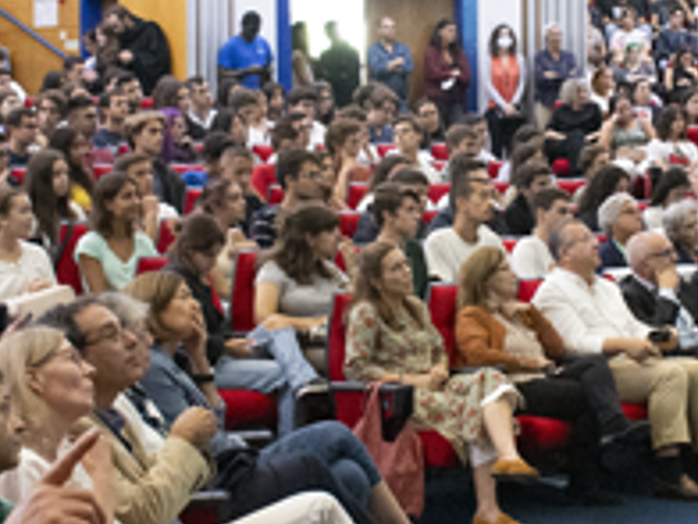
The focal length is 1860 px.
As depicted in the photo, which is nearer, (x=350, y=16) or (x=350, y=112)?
(x=350, y=112)

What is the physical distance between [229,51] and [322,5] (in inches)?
39.8

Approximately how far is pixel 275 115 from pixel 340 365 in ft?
18.8

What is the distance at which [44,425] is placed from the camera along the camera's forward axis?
326 centimetres

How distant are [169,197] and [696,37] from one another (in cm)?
765

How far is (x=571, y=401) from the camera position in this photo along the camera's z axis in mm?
5560

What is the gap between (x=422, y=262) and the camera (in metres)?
6.35

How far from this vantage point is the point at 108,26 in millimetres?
12318

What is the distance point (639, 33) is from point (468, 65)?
210 cm

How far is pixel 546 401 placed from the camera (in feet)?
18.2

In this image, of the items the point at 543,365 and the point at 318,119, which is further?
the point at 318,119

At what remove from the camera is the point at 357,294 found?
5357 millimetres

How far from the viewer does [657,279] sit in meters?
6.29

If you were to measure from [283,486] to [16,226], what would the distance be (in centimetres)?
213

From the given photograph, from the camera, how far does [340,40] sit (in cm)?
1273

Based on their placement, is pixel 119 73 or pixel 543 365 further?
pixel 119 73

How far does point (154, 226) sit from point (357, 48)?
18.9ft

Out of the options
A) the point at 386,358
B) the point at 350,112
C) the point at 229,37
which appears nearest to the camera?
the point at 386,358

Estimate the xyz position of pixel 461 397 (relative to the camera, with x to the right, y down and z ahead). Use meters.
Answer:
(0.33, 0.39, 5.39)

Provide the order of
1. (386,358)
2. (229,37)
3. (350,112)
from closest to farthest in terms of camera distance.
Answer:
1. (386,358)
2. (350,112)
3. (229,37)

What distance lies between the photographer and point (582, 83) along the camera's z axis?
11434 mm

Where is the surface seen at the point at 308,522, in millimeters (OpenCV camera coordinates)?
(-76, 498, 3598)

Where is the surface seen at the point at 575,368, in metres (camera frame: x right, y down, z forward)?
(0.69, 0.32, 5.63)
